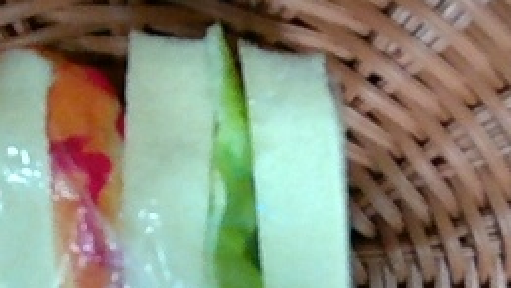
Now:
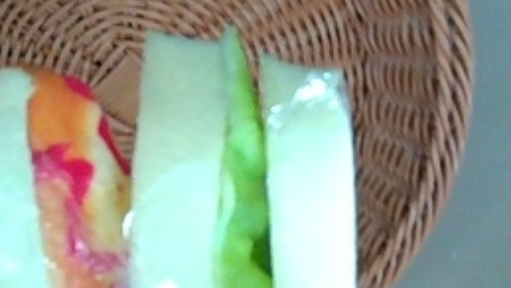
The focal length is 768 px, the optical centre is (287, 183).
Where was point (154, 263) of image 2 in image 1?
moved
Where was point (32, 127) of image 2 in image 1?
moved
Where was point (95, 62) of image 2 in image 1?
hidden
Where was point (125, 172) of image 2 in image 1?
moved
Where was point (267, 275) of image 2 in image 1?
moved
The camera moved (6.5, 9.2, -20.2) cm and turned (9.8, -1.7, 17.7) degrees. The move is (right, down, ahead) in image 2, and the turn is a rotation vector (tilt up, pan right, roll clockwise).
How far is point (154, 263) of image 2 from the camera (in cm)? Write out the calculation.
Match in image 1: it moved, so can't triangulate
Depth by eye ≈ 10.2 cm
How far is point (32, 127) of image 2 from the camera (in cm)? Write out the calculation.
Match in image 1: it moved, so can't triangulate
Depth by eye ≈ 10.7 cm
